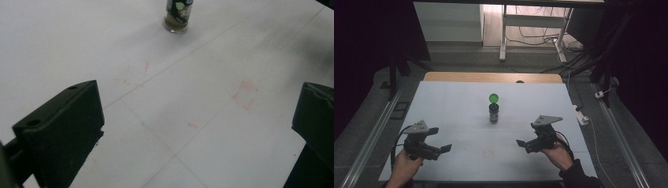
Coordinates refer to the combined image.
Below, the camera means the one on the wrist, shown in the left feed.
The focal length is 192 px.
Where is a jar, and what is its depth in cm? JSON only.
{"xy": [177, 15], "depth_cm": 28.3}
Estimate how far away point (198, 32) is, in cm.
31.9
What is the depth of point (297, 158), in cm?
23.4
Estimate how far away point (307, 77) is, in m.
0.320
